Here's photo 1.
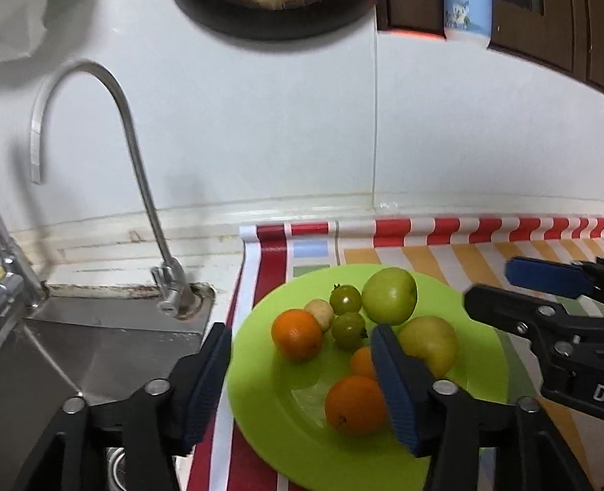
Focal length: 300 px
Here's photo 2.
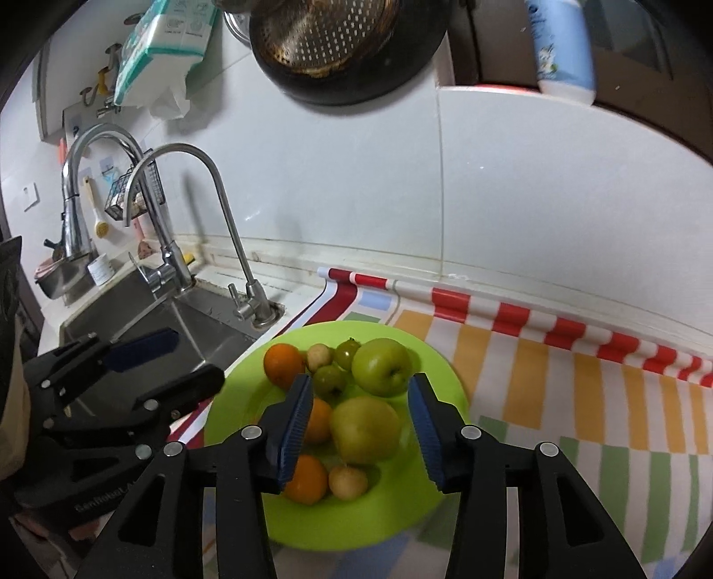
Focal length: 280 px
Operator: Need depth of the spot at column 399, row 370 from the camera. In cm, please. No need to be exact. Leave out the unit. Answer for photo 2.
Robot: 21
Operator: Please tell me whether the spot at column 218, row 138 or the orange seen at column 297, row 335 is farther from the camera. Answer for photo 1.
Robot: spot at column 218, row 138
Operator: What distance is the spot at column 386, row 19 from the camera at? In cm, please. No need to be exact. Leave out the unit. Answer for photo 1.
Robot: 28
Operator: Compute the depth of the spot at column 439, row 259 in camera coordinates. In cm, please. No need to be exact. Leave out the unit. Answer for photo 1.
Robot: 33
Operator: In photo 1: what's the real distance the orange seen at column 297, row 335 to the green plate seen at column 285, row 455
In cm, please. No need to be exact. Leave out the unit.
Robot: 9
